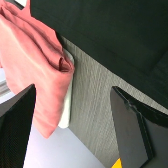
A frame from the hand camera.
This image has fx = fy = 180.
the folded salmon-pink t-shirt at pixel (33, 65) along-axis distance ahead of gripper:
117 mm.
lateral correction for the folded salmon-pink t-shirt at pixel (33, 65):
Left by 74 mm.
